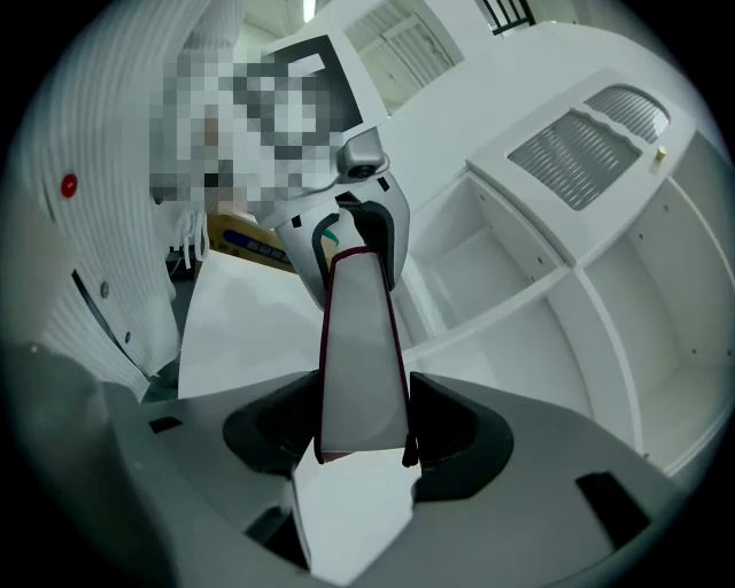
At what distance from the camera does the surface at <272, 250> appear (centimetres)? Around 67.6 centimetres
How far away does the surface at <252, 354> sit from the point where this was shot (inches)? Around 11.7 inches
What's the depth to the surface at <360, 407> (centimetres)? Around 7.8 centimetres
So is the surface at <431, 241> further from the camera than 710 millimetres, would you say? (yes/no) No
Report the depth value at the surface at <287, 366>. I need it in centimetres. Around 33.7 centimetres
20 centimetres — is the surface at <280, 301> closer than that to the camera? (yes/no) No
